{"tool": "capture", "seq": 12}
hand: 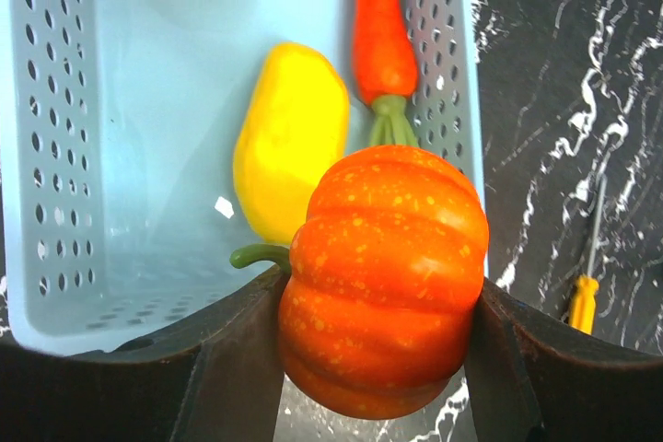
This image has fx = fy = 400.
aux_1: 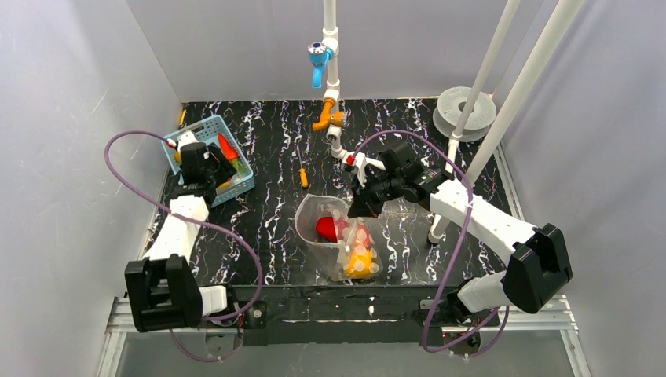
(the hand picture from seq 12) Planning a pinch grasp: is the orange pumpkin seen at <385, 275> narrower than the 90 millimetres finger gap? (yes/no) yes
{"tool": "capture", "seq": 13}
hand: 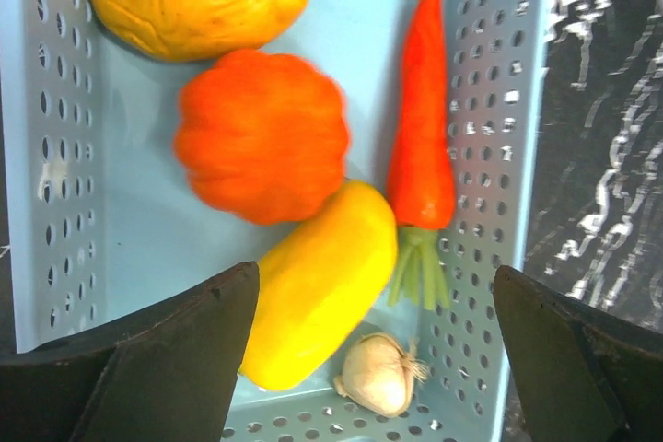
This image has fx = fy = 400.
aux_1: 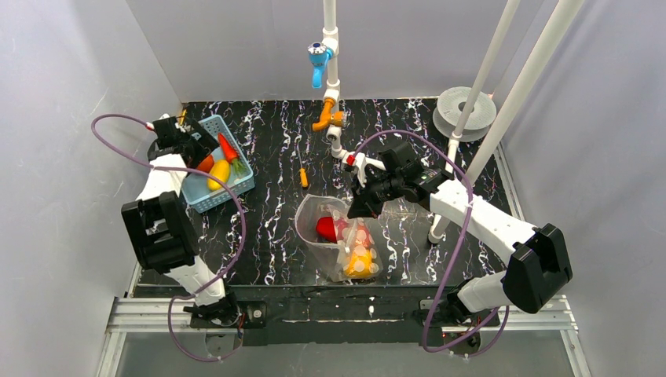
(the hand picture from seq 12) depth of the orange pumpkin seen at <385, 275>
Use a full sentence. The distance from the camera to the orange pumpkin seen at <385, 275> is 93 millimetres.
